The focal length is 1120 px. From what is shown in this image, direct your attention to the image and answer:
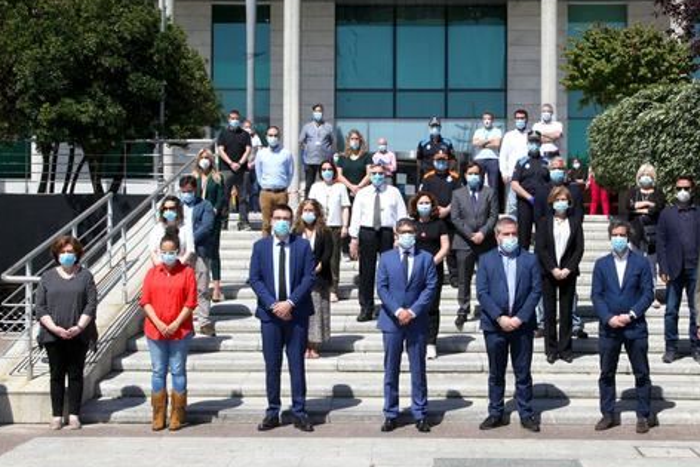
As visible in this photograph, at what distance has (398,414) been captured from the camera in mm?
10394

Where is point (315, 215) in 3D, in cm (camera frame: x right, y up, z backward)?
(-38, 19, -1218)

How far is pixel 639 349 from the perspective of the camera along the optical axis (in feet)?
33.7

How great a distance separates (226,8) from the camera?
32572 mm

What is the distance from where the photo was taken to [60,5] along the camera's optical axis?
66.6 ft

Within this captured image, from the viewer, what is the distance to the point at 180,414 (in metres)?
10.4

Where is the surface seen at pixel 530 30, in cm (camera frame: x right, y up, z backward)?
(519, 585, -3202)

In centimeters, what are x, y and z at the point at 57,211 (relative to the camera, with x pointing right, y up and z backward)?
(-516, 39, -1987)

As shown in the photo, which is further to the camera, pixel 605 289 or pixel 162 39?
pixel 162 39

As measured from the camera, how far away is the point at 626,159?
1713cm

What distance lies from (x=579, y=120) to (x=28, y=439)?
77.8 ft

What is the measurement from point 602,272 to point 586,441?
157 cm

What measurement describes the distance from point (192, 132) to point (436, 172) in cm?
1110

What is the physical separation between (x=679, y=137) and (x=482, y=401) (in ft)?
17.3

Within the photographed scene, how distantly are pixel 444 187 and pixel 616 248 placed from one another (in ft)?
12.4

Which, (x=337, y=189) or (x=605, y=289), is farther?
(x=337, y=189)

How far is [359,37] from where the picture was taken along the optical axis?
3254cm

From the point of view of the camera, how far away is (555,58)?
98.7ft

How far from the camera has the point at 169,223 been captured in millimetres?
12199

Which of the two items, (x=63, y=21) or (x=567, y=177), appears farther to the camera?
(x=63, y=21)

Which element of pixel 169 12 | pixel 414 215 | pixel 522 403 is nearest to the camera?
pixel 522 403

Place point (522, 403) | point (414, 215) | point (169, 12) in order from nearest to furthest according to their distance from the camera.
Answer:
point (522, 403) < point (414, 215) < point (169, 12)

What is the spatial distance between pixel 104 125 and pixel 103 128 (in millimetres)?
173
